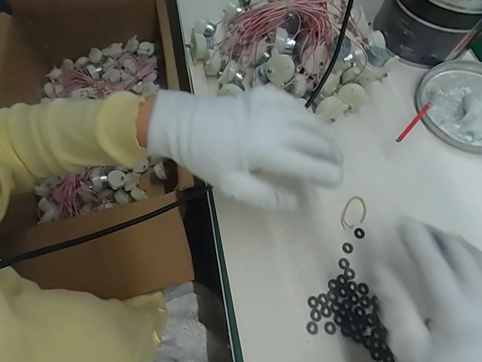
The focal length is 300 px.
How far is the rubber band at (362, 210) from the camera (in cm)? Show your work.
Edges: (354, 195), (354, 228)
True size ≈ 3.6 cm
Size in pixels = 228 - 195 = 33 px
Depth = focal length · true size / size in pixels = 300 · 3.6 / 33 = 32.7 cm
